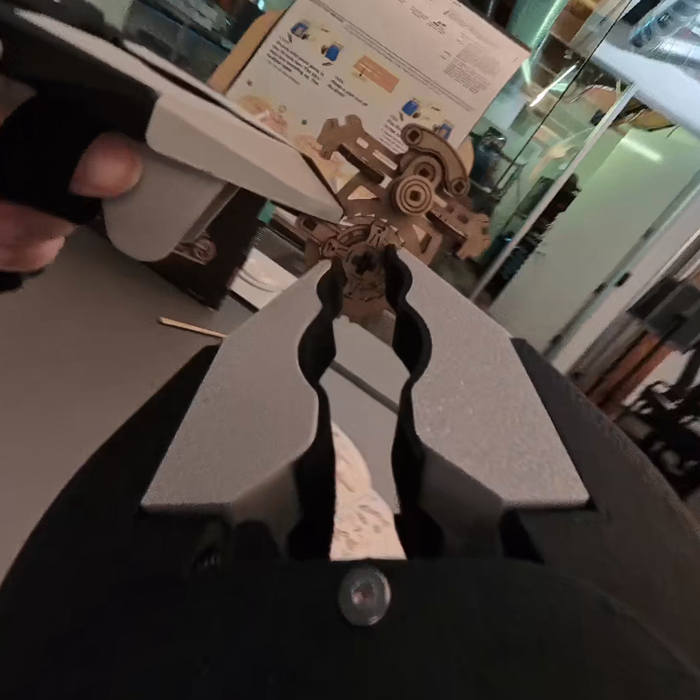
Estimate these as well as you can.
Question: depth from camera for pixel 214,16
Reply in plain English.
Answer: Seen from the camera, pixel 214,16 lies at a depth of 121.1 inches.

Question: Could you work out the distance between pixel 572,333 and pixel 72,23? Reply in plain English.
Answer: From pixel 572,333 to pixel 72,23 it is 175.6 inches.

Question: Is pixel 572,333 less than 64 inches from the camera? (Y/N)
Answer: N

